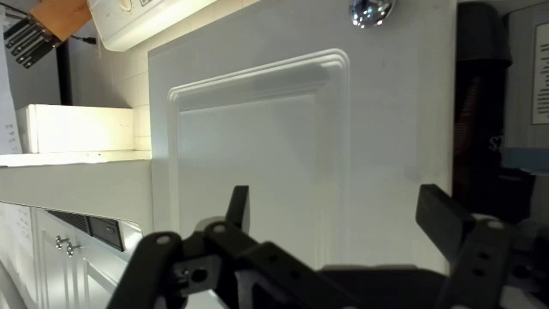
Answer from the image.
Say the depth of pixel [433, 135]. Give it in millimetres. 181 mm.
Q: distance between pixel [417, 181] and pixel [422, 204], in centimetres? 3.2 cm.
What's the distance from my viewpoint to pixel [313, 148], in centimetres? 23.7 cm.
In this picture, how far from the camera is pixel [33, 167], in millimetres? 376 mm.
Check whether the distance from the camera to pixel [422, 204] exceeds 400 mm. No.
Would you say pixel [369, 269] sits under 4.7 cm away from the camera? No.
